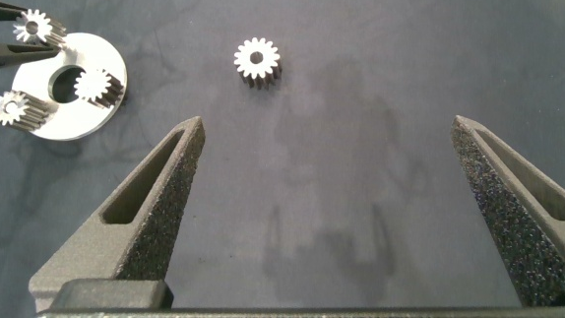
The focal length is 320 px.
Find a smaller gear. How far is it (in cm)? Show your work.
Pixel: (99, 88)
Opposite edges: (91, 103), (105, 71)
Apparent size = √((105 − 91)² + (103 − 71)²) = 35 px
Actual size ≈ 4.0 cm
Depth = focal length × actual size / apparent size = 320 × 4.0 / 35 = 36.6 cm
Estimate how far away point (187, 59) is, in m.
0.40
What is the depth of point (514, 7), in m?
0.39
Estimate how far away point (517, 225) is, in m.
0.09
